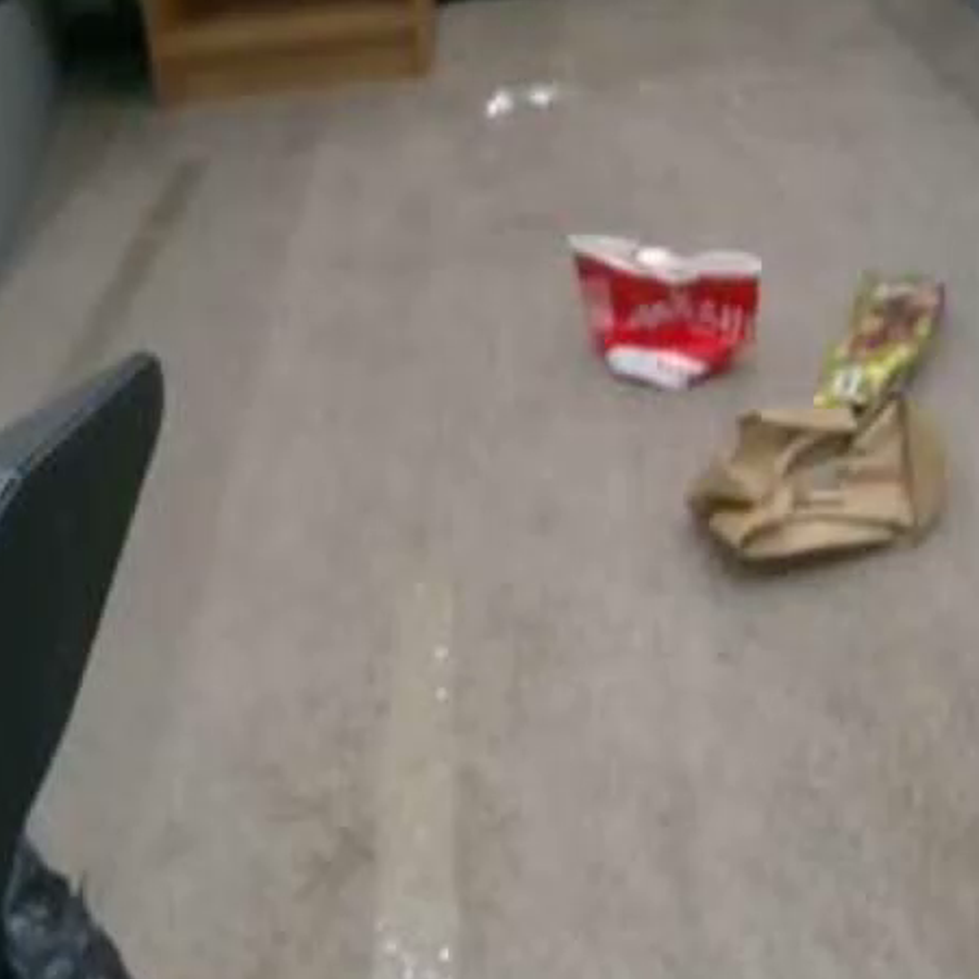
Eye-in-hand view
- the red-and-white carton distance from viewpoint: 88.7 cm
- the red-and-white carton length estimate: 14.6 cm
- depth reading for the gold-brown wrapper: 87.3 cm
